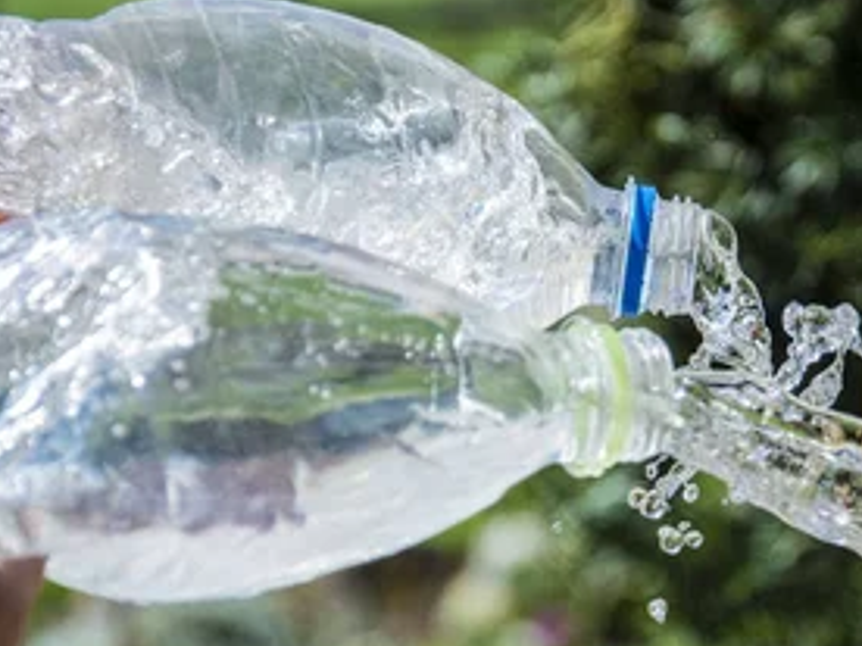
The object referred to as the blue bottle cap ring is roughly 1.3 in long.
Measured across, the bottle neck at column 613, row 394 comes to 1.1 in.
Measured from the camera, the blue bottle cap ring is 36.9 in away.
